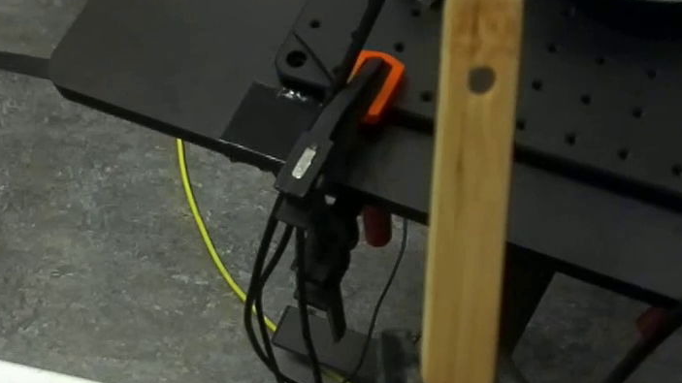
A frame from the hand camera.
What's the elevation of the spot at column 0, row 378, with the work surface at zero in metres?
0.000 m
